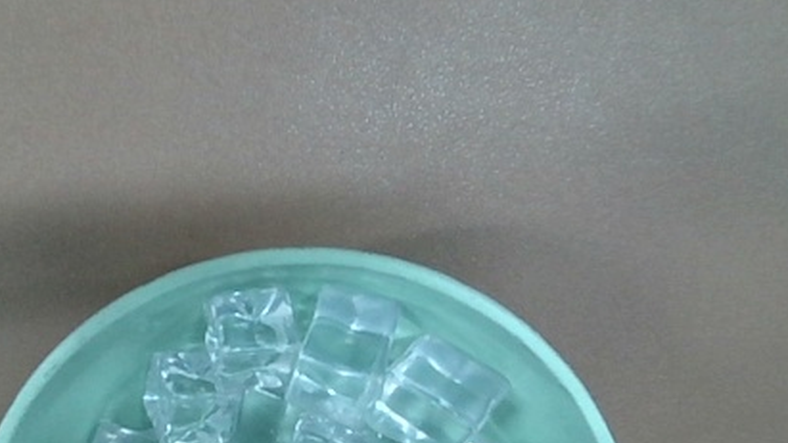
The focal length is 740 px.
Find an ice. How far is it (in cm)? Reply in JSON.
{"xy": [440, 396], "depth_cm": 16.7}
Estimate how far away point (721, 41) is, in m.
0.180
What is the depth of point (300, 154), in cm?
18.5
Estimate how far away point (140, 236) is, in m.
0.188
